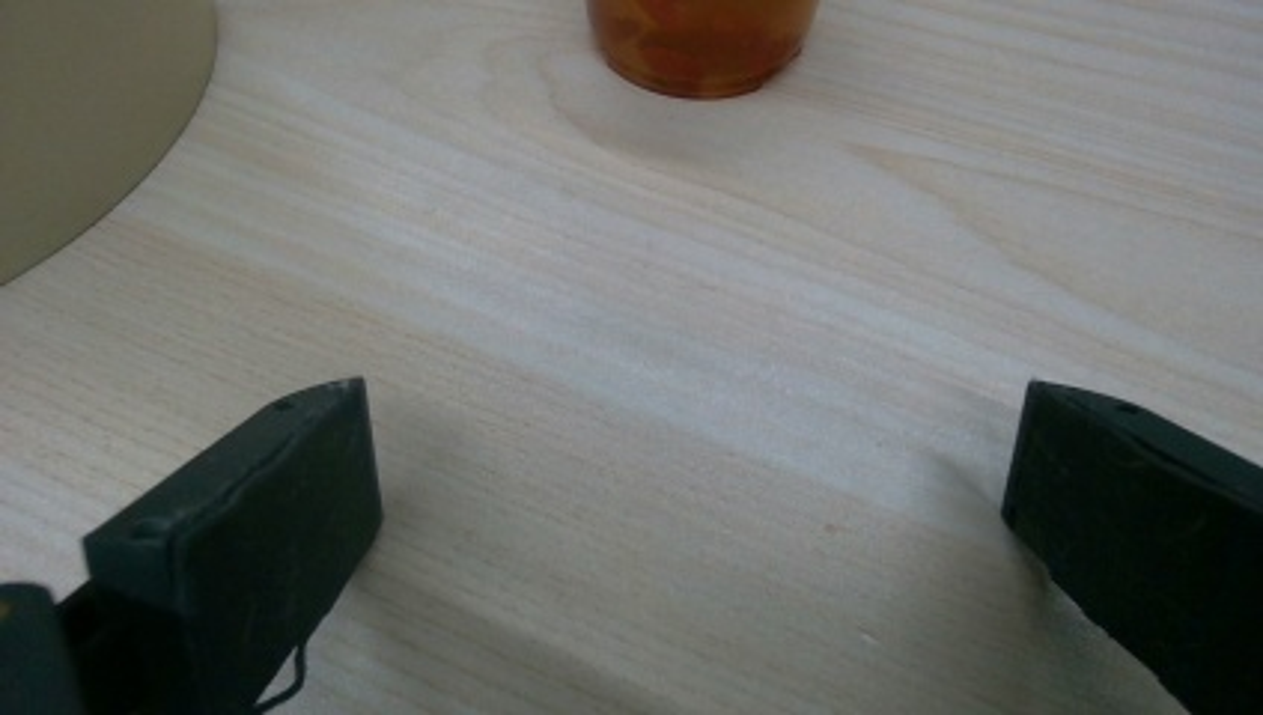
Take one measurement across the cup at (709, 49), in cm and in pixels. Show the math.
Actual size ≈ 4.2 cm
Opposite edges: (600, 49), (799, 49)
Apparent size = 799 − 600 = 199 px
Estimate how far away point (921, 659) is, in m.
0.088
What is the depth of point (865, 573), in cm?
9.3
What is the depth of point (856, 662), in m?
0.087
